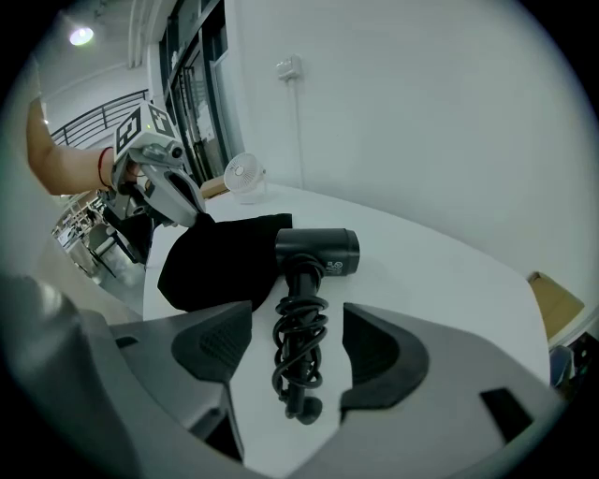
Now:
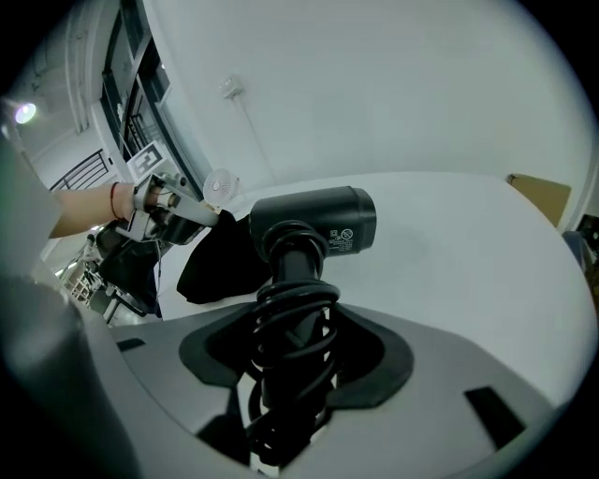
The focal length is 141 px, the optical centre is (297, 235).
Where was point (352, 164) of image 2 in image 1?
[390, 198]
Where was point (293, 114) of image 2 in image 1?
[346, 121]
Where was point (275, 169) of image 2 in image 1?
[307, 172]
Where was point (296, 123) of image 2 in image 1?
[346, 132]
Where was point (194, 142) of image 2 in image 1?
[236, 112]
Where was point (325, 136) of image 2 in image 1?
[372, 157]
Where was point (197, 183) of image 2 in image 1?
[227, 155]
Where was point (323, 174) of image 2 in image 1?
[355, 196]
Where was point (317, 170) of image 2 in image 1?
[351, 190]
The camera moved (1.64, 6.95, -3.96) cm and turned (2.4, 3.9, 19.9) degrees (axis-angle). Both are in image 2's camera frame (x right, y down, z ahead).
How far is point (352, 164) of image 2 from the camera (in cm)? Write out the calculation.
Match in image 1: (390, 198)
Lens distortion: too large to triangulate
Depth by eye ≈ 48.8 cm
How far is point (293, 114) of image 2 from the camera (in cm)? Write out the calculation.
Match in image 1: (346, 121)
Lens distortion: too large to triangulate
Depth by eye ≈ 43.8 cm
